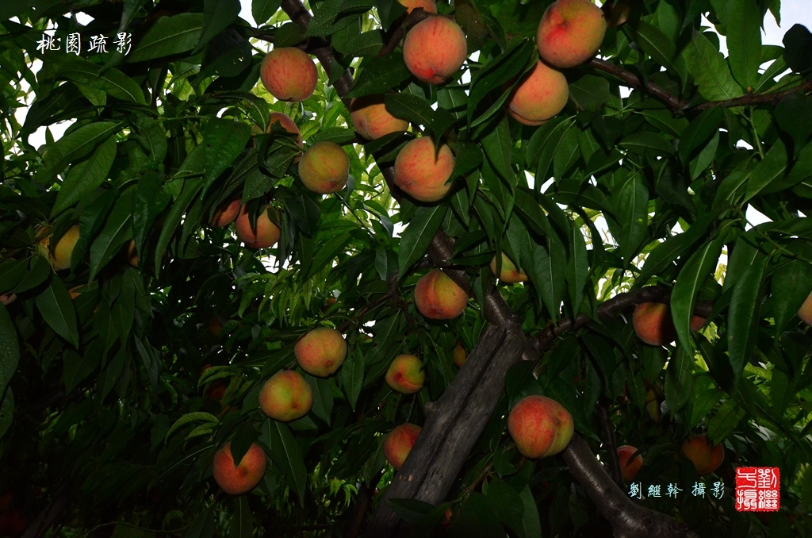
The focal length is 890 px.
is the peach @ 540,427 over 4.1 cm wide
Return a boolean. true
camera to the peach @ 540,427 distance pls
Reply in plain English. About 106.2 cm from the camera.
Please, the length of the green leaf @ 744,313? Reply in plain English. around 11.6 cm
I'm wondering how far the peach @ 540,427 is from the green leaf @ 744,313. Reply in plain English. Estimated: 32.9 cm.
